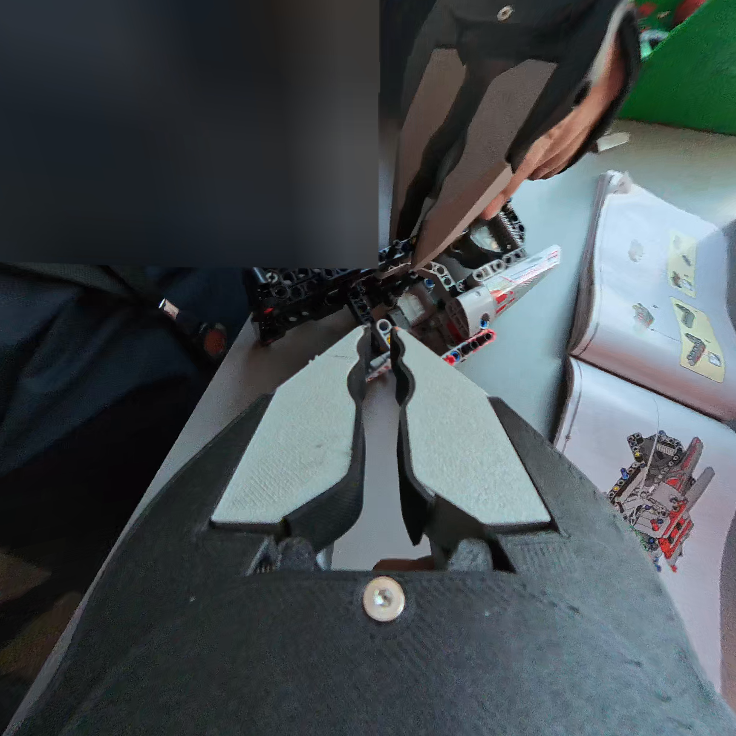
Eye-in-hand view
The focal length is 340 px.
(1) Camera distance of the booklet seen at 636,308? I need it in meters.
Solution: 0.242 m
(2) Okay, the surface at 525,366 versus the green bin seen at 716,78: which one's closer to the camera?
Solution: The surface at 525,366
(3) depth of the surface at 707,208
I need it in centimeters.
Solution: 31.3 cm
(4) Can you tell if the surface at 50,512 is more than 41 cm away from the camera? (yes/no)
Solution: No
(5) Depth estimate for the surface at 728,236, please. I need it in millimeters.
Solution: 305 mm
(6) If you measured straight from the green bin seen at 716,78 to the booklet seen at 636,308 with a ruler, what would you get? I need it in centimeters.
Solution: 25.6 cm
